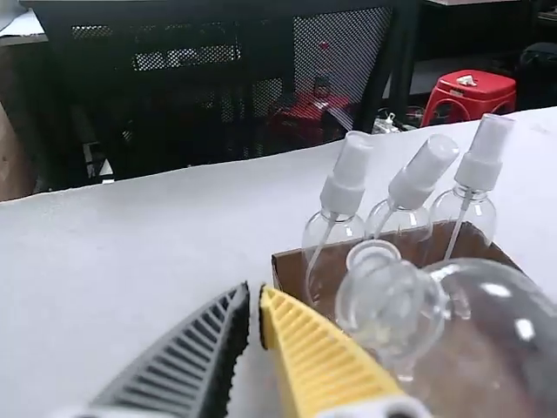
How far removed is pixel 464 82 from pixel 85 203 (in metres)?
1.28

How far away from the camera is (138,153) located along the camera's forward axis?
0.58 m

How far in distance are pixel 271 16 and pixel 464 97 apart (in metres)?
1.06

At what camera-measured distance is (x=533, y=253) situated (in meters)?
0.34

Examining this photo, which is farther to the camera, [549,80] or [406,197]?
[549,80]

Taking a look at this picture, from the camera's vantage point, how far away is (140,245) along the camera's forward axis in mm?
373

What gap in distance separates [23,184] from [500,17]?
5.847 ft

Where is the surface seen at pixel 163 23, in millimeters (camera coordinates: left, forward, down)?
(131, 443, -208)

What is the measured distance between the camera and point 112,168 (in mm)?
588

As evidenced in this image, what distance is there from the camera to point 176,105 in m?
0.54

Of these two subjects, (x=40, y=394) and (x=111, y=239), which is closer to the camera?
(x=40, y=394)

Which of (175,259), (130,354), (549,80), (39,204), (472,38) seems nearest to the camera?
(130,354)

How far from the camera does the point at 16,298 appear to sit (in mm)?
324

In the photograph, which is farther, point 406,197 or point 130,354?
point 130,354

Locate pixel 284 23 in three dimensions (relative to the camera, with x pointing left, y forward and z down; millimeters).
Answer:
(-6, 475, -222)

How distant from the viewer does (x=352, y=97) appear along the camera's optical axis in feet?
1.91

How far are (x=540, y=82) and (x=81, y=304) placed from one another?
1.51 m

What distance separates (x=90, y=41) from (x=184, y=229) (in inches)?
10.00

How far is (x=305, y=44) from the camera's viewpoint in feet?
1.66

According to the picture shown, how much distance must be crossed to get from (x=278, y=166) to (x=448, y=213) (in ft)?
0.86

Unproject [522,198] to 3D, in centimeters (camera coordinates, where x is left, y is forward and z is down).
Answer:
(-24.9, 40.3, -1.0)

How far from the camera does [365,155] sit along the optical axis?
0.20 metres

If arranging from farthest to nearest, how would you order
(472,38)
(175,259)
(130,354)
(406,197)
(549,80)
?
1. (472,38)
2. (549,80)
3. (175,259)
4. (130,354)
5. (406,197)
